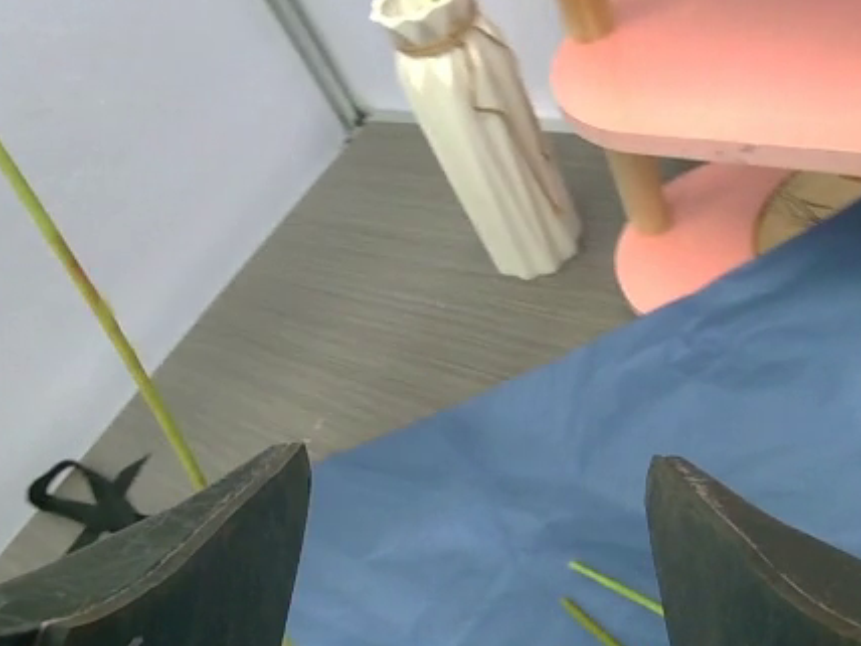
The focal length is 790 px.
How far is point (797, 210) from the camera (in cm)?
52.1
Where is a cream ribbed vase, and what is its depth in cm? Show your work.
Position in the image: (459, 73)
Edge pixels: (430, 144), (527, 100)
Size in the image = sqrt((527 - 430)^2 + (144 - 100)^2) = 107 px
Real size: about 7.6 cm
Distance = focal length * real size / size in the image = 790 * 7.6 / 107 = 56.1 cm
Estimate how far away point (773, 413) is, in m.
0.466
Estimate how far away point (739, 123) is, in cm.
38.5
